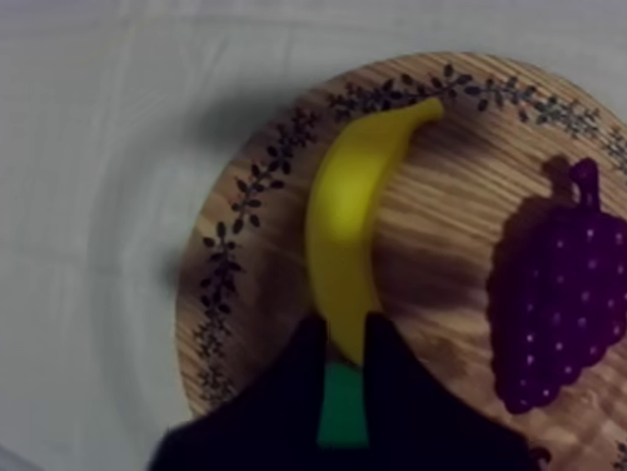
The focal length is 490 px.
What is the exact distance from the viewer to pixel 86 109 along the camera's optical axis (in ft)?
0.964

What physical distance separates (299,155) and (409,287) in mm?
91

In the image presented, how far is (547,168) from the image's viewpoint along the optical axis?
0.236 metres

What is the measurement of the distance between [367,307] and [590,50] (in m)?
0.196

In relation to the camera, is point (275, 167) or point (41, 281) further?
point (41, 281)

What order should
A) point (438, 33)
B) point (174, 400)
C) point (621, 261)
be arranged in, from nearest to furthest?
point (621, 261) → point (438, 33) → point (174, 400)

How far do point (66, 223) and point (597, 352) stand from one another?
1.050 ft

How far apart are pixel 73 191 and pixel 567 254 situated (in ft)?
0.962

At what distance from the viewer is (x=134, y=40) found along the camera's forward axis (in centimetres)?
28.8

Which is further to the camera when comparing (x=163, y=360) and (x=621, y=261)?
(x=163, y=360)

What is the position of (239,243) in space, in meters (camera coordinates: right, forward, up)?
(-0.040, 0.264, -0.004)

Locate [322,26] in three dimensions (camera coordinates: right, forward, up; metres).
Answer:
(0.003, 0.264, 0.121)

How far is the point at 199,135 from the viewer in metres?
0.279

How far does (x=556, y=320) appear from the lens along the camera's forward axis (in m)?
0.196

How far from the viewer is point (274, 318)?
0.265 m

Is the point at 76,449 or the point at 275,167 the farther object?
the point at 76,449

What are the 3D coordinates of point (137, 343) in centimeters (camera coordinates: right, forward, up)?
(-11.2, 28.8, -6.7)

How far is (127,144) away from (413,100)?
0.577 feet

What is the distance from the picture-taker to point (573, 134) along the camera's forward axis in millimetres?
229

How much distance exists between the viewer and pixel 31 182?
302mm

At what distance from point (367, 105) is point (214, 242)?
11.0cm

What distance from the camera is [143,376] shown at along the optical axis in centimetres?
28.7

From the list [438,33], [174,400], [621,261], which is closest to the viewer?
[621,261]
